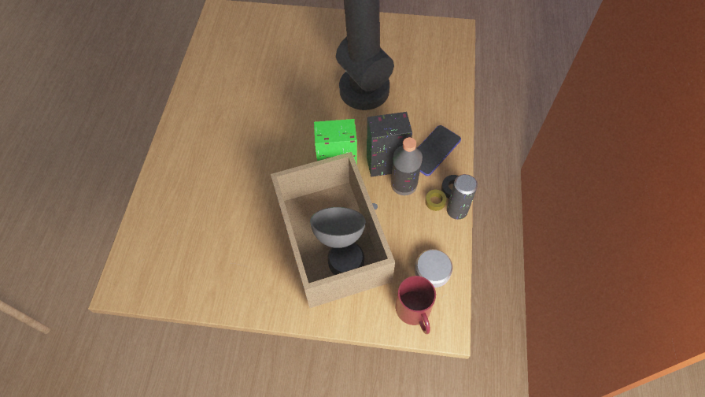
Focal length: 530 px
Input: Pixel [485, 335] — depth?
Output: 1.99 meters
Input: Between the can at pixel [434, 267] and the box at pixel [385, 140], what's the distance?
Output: 0.31 meters
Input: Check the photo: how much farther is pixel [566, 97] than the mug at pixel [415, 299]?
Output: 0.60 meters
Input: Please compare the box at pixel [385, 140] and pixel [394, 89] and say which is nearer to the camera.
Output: the box at pixel [385, 140]
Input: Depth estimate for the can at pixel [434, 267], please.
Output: 1.22 meters
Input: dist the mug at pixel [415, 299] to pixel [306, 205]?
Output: 0.36 meters
